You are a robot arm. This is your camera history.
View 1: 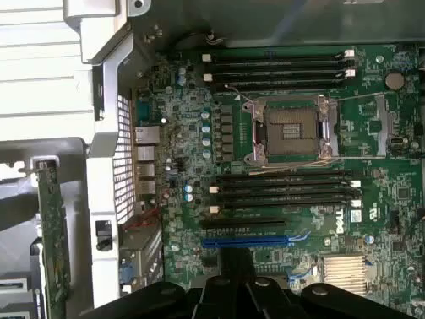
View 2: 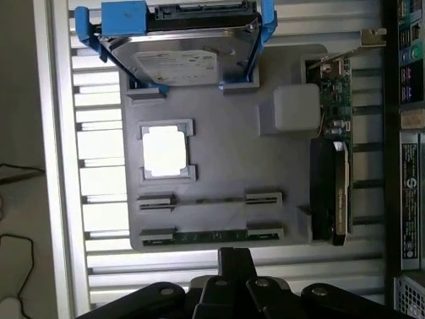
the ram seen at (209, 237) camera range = 13.4 in
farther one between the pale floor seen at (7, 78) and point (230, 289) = the pale floor seen at (7, 78)
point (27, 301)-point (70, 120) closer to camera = point (70, 120)
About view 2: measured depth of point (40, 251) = 49.2 in
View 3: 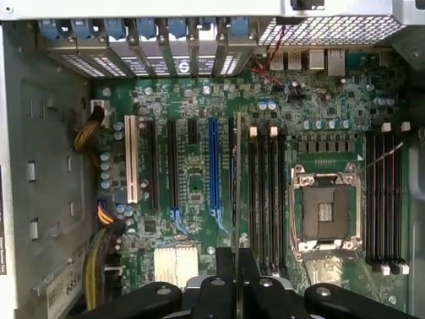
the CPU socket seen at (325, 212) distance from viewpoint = 13.7 in
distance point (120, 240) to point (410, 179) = 12.2 in
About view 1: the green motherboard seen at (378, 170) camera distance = 14.1 in
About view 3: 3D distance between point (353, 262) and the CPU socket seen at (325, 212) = 2.5 in
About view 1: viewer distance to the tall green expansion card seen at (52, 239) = 12.3 in
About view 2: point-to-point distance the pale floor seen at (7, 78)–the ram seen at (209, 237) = 46.5 in
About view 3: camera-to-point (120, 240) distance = 13.3 in
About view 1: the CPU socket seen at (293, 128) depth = 14.0 in
